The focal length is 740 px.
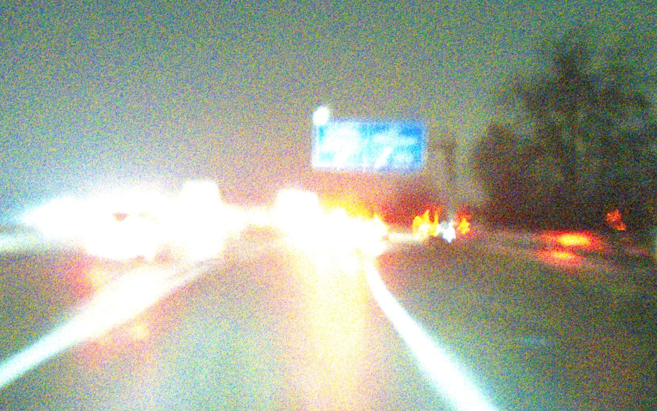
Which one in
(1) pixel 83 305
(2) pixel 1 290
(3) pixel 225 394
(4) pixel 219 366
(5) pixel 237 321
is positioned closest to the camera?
(3) pixel 225 394

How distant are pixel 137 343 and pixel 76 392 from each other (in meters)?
2.53

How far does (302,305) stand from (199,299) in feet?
7.20

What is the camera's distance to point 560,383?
284 inches

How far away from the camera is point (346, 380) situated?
716 centimetres

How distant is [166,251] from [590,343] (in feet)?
46.8

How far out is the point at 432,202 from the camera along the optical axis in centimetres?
5507

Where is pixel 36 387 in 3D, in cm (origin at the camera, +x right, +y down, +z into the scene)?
(-266, 159, 661)

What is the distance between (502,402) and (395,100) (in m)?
49.6

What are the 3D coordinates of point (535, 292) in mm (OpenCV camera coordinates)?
(4539, 1824, 16389)

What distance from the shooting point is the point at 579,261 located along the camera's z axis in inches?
711

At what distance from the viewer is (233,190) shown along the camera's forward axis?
54.5m

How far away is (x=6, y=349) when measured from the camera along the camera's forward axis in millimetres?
8337

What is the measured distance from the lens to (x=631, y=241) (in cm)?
1634

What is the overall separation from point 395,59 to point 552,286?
3813cm

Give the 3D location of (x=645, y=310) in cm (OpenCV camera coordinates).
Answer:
(563, 178, 1338)

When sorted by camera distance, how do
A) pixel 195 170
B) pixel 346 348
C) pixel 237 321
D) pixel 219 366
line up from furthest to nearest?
1. pixel 195 170
2. pixel 237 321
3. pixel 346 348
4. pixel 219 366

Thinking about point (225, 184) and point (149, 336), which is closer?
point (149, 336)

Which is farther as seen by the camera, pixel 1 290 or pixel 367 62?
pixel 367 62

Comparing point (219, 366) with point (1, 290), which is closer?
point (219, 366)

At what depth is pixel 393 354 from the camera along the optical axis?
8532mm

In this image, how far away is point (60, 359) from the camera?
26.3 ft

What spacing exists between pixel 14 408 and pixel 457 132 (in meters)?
50.9
